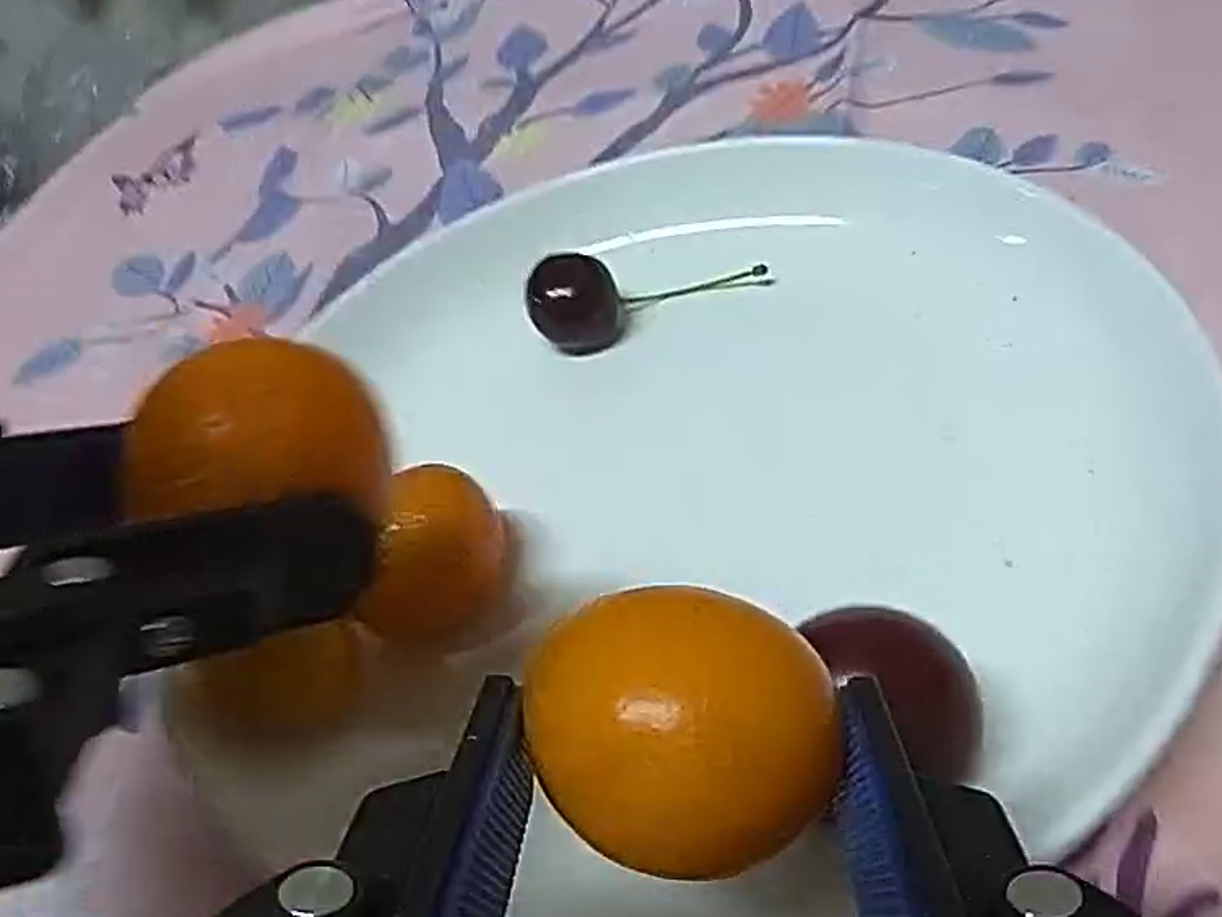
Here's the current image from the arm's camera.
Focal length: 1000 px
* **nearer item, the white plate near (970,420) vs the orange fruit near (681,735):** the orange fruit
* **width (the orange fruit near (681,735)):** 3 centimetres
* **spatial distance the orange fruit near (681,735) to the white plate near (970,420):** 16 centimetres
